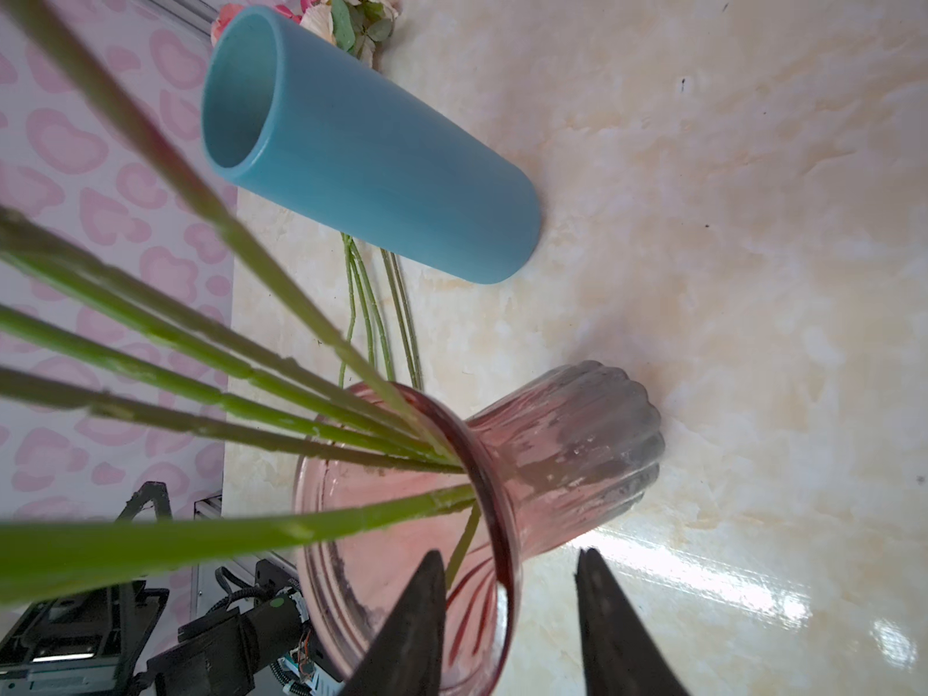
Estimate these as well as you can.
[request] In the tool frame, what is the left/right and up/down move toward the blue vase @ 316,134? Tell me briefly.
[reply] Go 3.2 inches to the left and 3.5 inches up.
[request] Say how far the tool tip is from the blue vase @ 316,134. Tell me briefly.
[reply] 7.0 inches.
